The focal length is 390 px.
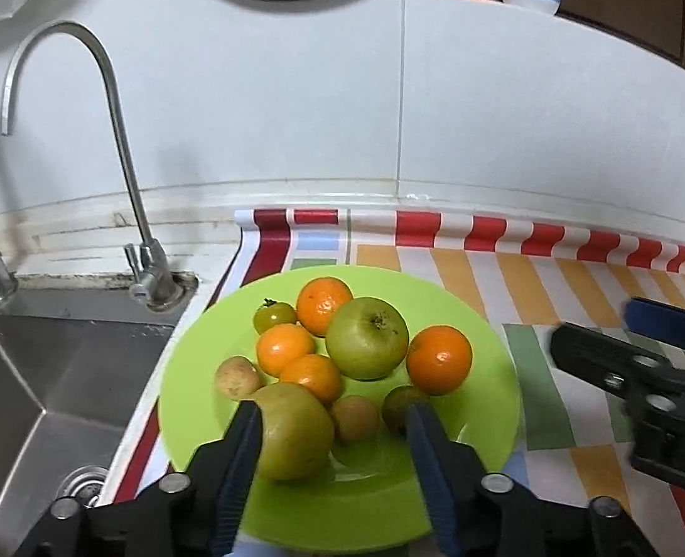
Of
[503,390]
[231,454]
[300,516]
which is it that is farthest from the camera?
[503,390]

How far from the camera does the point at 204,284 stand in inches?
13.35

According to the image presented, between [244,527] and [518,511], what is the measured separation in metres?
0.135

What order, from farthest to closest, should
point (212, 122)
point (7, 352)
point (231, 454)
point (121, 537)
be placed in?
1. point (7, 352)
2. point (212, 122)
3. point (231, 454)
4. point (121, 537)

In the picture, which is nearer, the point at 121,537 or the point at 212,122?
the point at 121,537

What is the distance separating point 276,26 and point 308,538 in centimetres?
36.9

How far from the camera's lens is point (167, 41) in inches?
11.34

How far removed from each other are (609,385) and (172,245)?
16.01 inches

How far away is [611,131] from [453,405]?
32.6cm

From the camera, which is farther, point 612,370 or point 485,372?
point 485,372

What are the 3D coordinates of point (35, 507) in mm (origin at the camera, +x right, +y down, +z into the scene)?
(-402, 286, 314)

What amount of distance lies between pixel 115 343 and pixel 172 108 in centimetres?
23.7

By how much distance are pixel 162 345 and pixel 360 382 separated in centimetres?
18.8

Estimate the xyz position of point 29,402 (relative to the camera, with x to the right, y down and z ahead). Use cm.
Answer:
(-46.1, 17.0, 40.8)

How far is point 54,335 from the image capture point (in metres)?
0.330

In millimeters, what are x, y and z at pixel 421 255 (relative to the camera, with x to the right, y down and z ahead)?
(76, -22, 368)

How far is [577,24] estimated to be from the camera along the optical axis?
0.252 metres

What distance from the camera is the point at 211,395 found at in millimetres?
219

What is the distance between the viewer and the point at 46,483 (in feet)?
1.133

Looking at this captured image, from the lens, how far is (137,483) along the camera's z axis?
6.92 inches

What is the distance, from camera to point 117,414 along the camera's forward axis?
0.404 metres

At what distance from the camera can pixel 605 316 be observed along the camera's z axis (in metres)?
0.295

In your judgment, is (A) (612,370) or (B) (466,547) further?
(A) (612,370)
